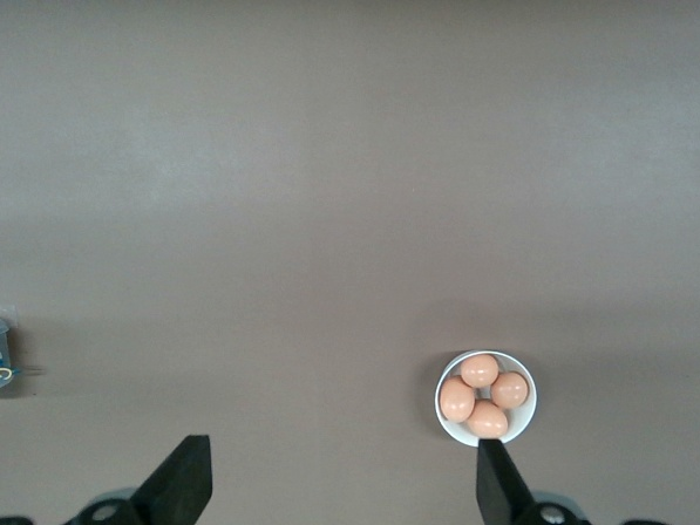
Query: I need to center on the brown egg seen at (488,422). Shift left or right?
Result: Right
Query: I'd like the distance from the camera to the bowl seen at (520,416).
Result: 53.3 cm
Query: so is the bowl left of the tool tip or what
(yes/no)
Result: No
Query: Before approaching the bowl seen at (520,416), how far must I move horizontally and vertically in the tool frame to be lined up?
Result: Right: 18.1 cm; down: 14.0 cm
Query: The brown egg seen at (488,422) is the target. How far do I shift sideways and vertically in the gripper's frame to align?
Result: Right: 14.0 cm; down: 14.0 cm
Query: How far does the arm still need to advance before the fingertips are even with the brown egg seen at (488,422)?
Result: 34.0 cm
